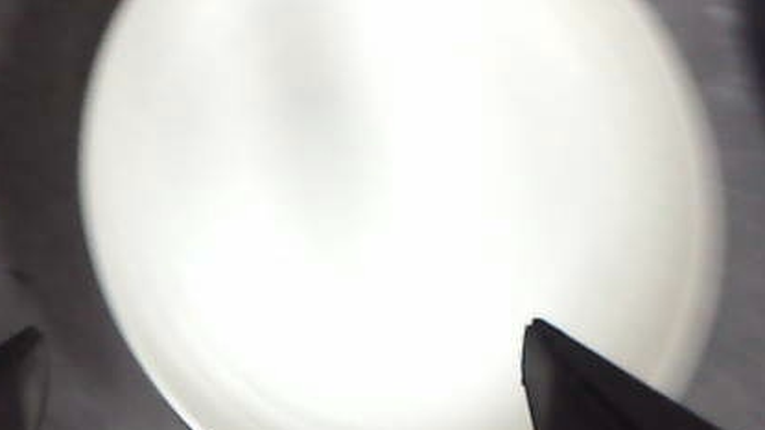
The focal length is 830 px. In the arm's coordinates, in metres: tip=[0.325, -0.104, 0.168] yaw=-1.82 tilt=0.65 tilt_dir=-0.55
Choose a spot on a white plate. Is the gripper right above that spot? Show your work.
White plate: pixel (395, 183)
Going straight down, the gripper lands at: (196, 361)
Gap right in the picture ≈ 0.067 m
Gap up in the picture ≈ 0.057 m
Picture right, in the arm's axes = (cos(yaw), sin(yaw)) = (cos(-1.82), sin(-1.82)) = (-0.247, -0.969)
Picture up, in the arm's axes = (-sin(yaw), cos(yaw)) = (0.969, -0.247)
Move = gap right × picture right + gap up × picture up = 0.067 × (-0.247, -0.969) + 0.057 × (0.969, -0.247) = (0.039, -0.079) m
New position = tip + move = (0.325, -0.104) + (0.039, -0.079) = (0.364, -0.183) m
Distance to move = √(0.039² + (-0.079)²) = 0.088 m
Lined up (within 0.02 m)? 0.088 ≥ 0.02, so no
